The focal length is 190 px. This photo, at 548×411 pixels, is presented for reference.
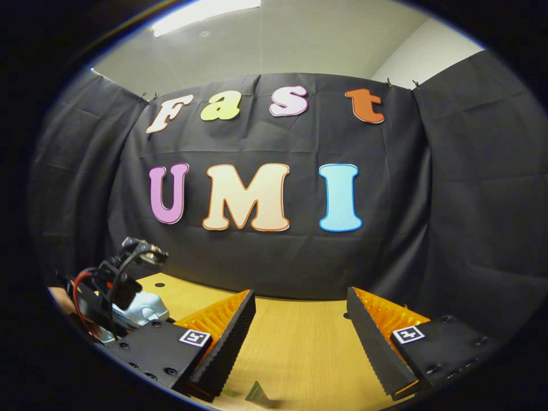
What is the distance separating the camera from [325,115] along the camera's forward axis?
71.9 centimetres

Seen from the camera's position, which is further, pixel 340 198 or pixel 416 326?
pixel 340 198

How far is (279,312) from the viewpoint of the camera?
562mm

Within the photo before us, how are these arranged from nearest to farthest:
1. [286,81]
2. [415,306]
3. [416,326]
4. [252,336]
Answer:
[416,326] < [252,336] < [415,306] < [286,81]

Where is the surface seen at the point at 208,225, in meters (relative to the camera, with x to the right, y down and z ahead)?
(-0.265, 0.089, 0.692)

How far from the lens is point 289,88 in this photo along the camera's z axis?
768 millimetres

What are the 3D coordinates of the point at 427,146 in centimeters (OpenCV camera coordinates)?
(77.5, -36.0, 64.4)

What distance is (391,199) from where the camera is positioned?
636mm

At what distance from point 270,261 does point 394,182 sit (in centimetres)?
63.3

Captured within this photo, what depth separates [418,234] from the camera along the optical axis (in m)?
0.634

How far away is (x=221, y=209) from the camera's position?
0.694 metres

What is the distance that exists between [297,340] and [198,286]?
49.2 cm

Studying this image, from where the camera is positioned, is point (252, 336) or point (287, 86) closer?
point (252, 336)

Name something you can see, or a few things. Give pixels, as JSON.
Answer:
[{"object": "strip light", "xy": [204, 8]}, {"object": "case", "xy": [140, 308]}]

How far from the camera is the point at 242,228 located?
0.696 m

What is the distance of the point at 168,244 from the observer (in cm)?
70.0

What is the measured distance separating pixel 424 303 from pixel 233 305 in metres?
0.955

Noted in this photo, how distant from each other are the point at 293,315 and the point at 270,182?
57.4cm
